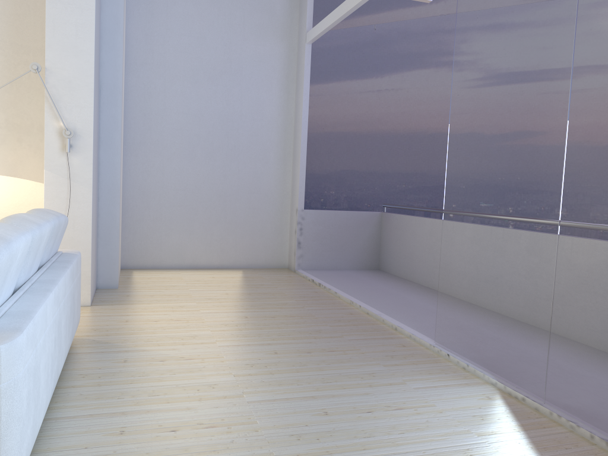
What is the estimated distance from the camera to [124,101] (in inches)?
236

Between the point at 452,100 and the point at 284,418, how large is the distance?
2230mm

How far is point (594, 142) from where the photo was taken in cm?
234

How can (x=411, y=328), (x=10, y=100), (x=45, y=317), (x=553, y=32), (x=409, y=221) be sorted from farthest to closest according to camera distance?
(x=409, y=221) → (x=10, y=100) → (x=411, y=328) → (x=553, y=32) → (x=45, y=317)

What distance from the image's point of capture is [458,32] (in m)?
3.35

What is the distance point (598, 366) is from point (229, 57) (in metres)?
5.28

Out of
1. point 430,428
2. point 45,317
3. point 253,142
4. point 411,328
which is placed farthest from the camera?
point 253,142

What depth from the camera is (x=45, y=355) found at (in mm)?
1972

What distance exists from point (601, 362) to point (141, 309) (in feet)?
10.8

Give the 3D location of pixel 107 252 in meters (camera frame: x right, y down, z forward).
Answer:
(-1.85, 0.23, 4.97)

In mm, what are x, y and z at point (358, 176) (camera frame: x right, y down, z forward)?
(1010, -944, 9683)

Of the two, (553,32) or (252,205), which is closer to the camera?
(553,32)

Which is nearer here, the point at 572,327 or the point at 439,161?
the point at 572,327

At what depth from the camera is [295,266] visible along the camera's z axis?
645cm

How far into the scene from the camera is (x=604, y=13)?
231 cm

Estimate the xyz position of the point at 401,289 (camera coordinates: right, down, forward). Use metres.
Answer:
(1.01, 0.64, 5.47)

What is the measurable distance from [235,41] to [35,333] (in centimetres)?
523

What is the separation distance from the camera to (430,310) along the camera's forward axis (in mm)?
4551

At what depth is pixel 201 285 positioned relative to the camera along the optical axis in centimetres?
537

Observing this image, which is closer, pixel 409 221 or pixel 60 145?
pixel 60 145

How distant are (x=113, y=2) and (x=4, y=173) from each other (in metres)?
1.82

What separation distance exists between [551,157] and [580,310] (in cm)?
75

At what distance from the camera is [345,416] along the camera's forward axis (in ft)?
7.95
